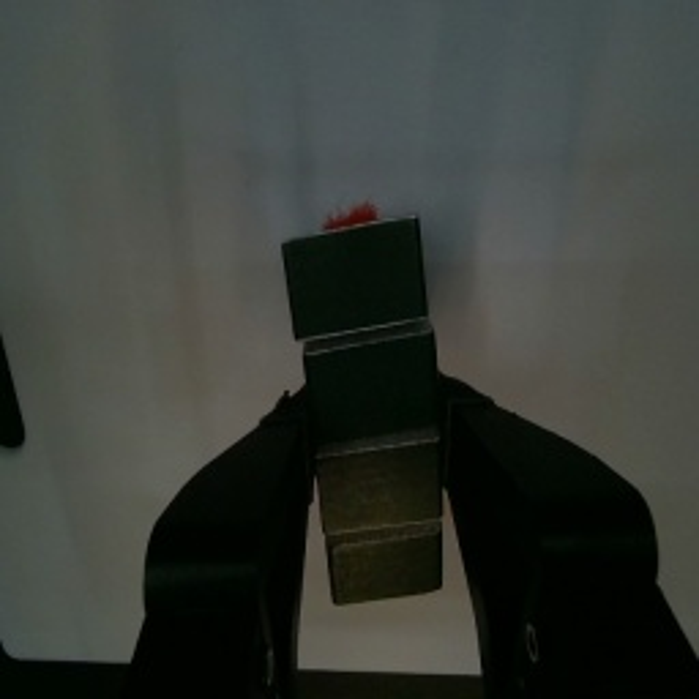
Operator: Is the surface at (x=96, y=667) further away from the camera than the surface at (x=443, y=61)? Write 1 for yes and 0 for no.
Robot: 1
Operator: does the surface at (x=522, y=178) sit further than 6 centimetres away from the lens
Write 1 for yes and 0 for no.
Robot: 1
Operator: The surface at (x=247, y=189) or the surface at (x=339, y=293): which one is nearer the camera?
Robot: I'd say the surface at (x=339, y=293).
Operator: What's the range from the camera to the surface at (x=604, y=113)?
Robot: That's 13.2 centimetres.
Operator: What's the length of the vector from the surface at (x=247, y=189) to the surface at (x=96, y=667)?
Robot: They're about 19.8 centimetres apart.
